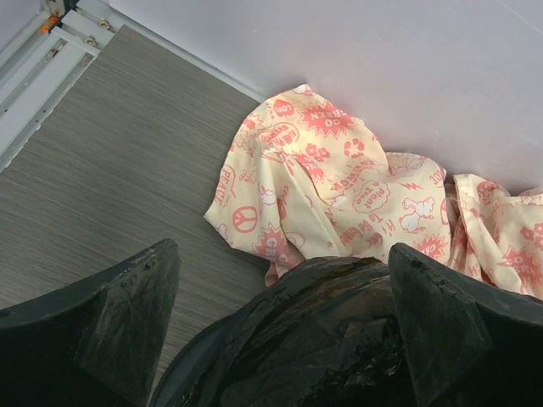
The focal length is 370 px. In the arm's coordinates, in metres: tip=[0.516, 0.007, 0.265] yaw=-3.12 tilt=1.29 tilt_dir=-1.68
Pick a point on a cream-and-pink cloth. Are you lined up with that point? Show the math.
Cream-and-pink cloth: pixel (315, 163)
Going straight down, the gripper lands at: (189, 310)
Error right in the picture ≈ 0.123 m
Error up in the picture ≈ 0.168 m
Picture right, in the arm's axes = (cos(yaw), sin(yaw)) = (cos(-3.12), sin(-3.12)) = (-1.000, -0.022)
Picture up, in the arm's axes = (-sin(yaw), cos(yaw)) = (0.022, -1.000)
Move = error right · picture right + error up · picture up = 0.123 · (-1.000, -0.022) + 0.168 · (0.022, -1.000) = (-0.119, -0.171) m
New position = tip + move = (0.516, 0.007) + (-0.119, -0.171) = (0.397, -0.164) m
Distance to move = √((-0.119)² + (-0.171)²) = 0.208 m
Lined up (within 0.02 m)? 0.208 ≥ 0.02, so no
